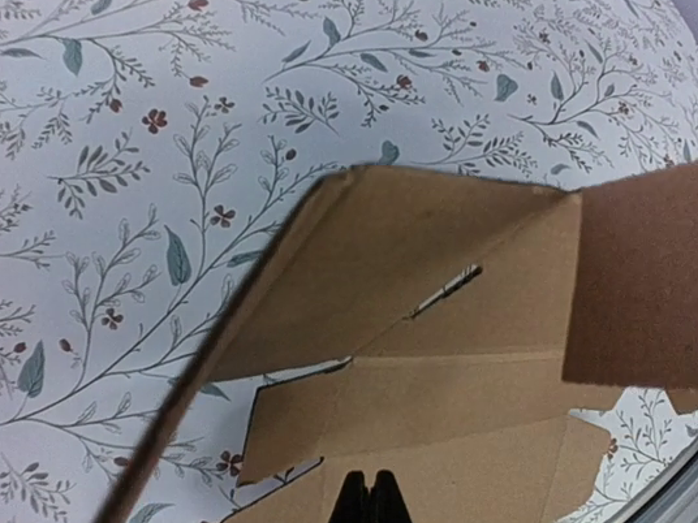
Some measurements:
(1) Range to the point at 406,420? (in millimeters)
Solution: 237 millimetres
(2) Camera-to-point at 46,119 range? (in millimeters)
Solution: 236 millimetres
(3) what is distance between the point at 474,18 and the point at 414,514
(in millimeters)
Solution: 382 millimetres
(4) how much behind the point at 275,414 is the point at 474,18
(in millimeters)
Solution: 107 millimetres
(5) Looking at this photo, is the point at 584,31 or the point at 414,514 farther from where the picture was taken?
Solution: the point at 584,31
